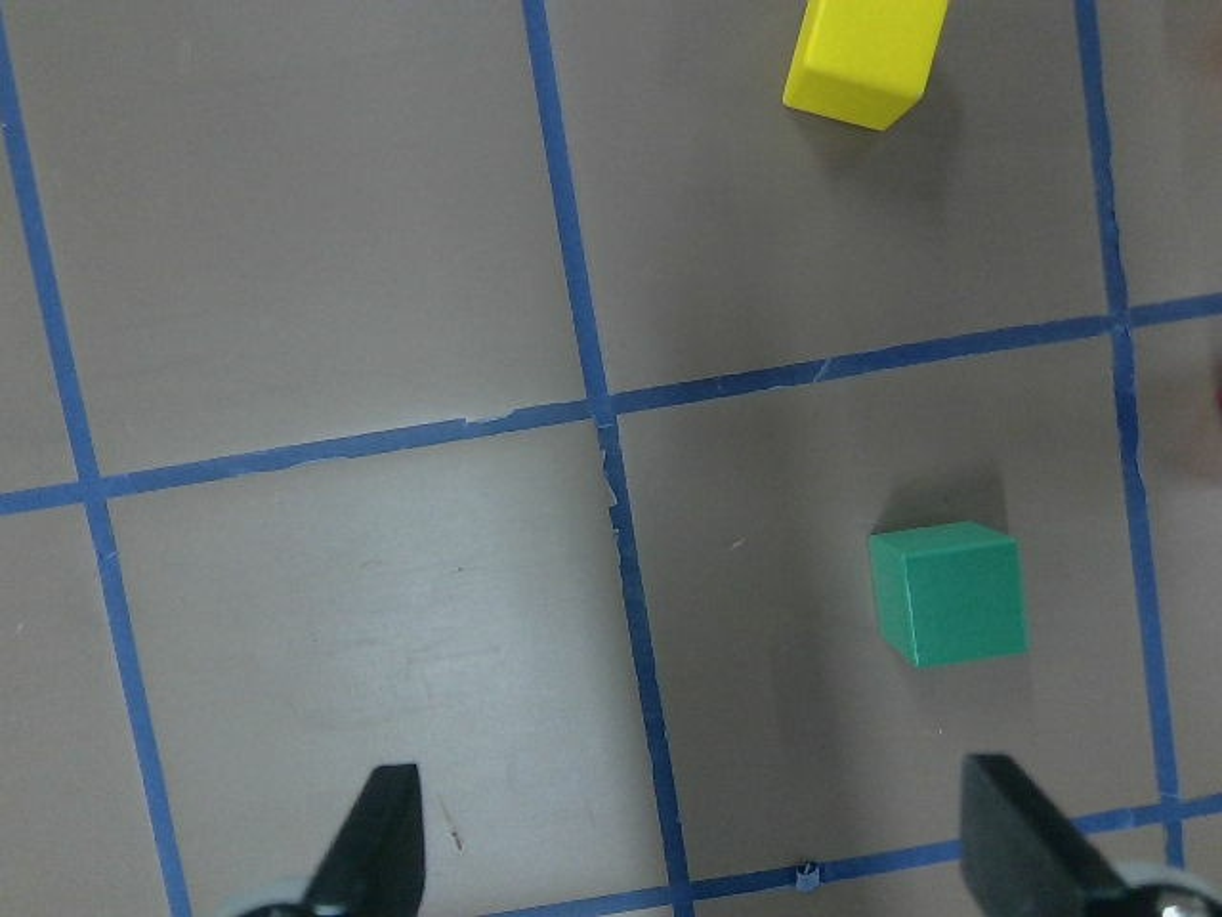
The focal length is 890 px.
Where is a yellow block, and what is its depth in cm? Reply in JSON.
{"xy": [863, 58], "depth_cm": 34.6}
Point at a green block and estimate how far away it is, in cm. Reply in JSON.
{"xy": [949, 595], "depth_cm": 36.1}
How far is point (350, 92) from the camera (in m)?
0.39
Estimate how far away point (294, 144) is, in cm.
39.3
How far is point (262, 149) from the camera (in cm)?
39.4
